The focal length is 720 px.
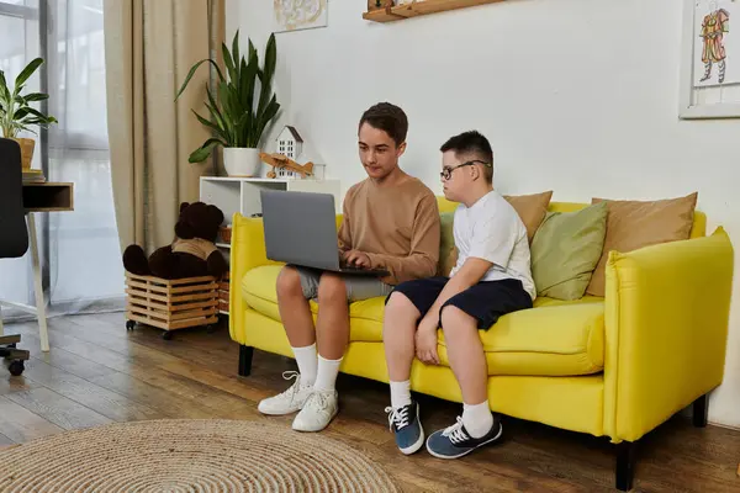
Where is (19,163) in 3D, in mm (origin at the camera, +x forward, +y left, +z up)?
(2598, 1265, 300)

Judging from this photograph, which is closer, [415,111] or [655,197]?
[655,197]

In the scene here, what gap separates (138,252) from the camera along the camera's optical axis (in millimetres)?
3334

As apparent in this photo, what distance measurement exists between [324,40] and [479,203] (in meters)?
1.66

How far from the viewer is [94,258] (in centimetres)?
371

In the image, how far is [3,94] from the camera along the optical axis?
290cm

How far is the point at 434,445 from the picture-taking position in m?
1.88

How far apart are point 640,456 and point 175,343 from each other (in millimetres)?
1997

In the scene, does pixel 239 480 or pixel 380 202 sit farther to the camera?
pixel 380 202

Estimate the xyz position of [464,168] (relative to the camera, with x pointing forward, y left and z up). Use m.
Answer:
(2.03, -0.27, 0.22)

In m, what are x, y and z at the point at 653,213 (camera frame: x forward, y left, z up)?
(2.10, -0.83, 0.10)

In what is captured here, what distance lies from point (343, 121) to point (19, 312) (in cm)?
184

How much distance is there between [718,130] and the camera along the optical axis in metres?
2.16

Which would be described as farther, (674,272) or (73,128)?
(73,128)

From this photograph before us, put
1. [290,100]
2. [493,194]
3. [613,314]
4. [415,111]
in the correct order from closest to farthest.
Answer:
[613,314] < [493,194] < [415,111] < [290,100]

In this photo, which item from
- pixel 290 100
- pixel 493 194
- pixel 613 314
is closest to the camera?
pixel 613 314

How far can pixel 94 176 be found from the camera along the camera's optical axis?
12.0 ft

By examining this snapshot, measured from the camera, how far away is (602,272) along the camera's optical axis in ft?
7.06

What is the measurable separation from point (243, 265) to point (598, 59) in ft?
4.63

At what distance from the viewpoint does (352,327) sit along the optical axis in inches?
85.4

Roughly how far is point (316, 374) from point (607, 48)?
4.71ft

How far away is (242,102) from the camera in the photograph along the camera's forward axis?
3.47 meters

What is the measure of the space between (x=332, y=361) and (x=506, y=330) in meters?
0.59
